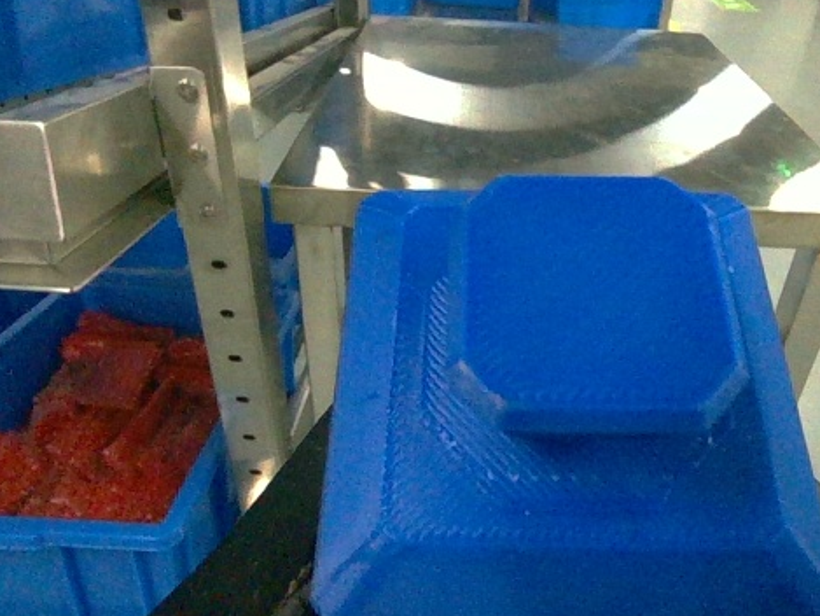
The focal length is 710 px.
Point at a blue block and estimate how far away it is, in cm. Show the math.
Location: (569, 455)
Endpoints: (337, 404), (797, 410)
Size in the image = sqrt((797 - 337)^2 + (410 - 404)^2) = 460 px
Real size: about 4.3 cm
Depth = focal length * real size / size in the image = 710 * 4.3 / 460 = 6.6 cm
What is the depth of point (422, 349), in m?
0.067
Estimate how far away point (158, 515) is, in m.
0.763
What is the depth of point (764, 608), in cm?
6.0
